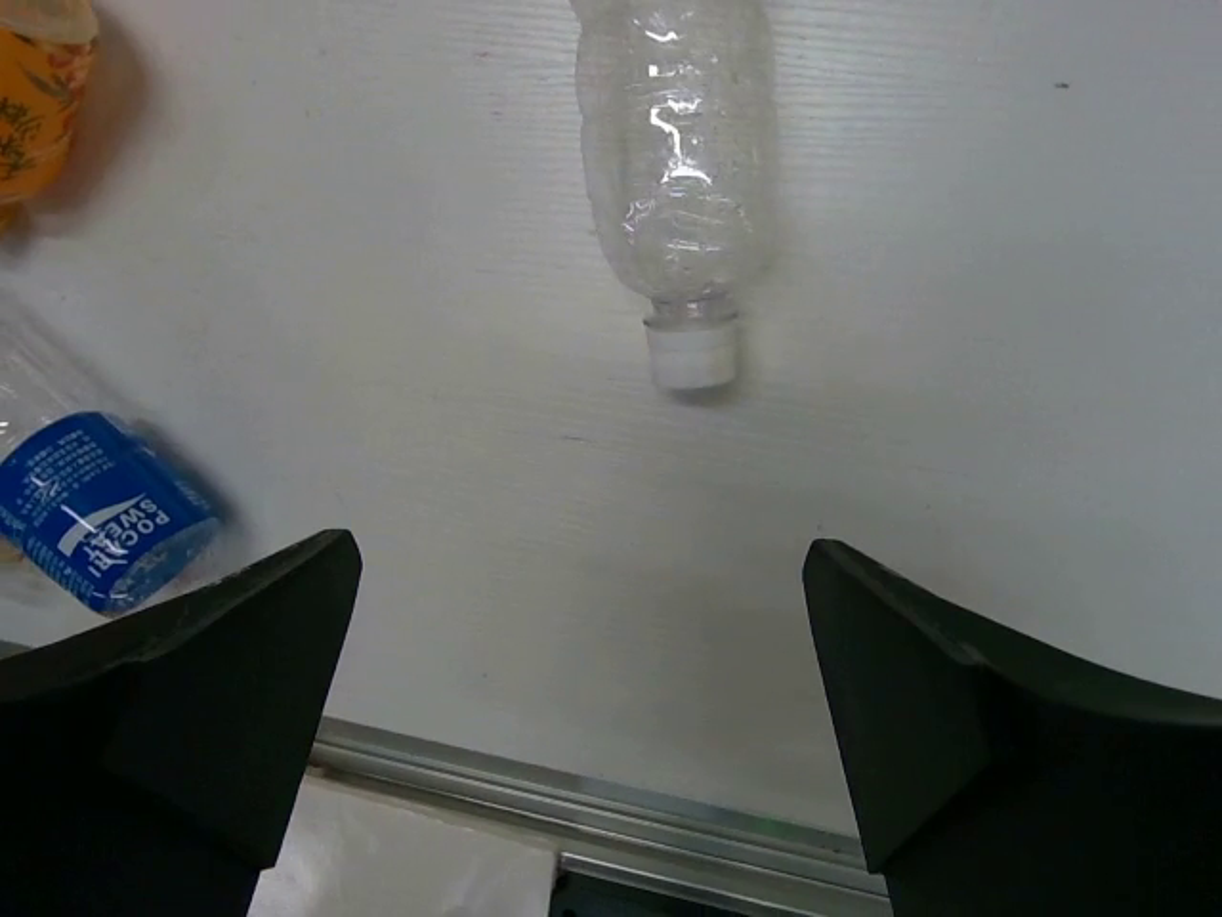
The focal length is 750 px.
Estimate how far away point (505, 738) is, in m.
0.350
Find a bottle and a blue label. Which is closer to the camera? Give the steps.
Bottle: at (673, 71), depth ≈ 26.8 cm
Blue label: at (96, 507), depth ≈ 30.0 cm
Depths: 26.8 < 30.0
Closer: bottle
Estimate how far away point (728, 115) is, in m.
0.267
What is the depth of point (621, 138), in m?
0.277
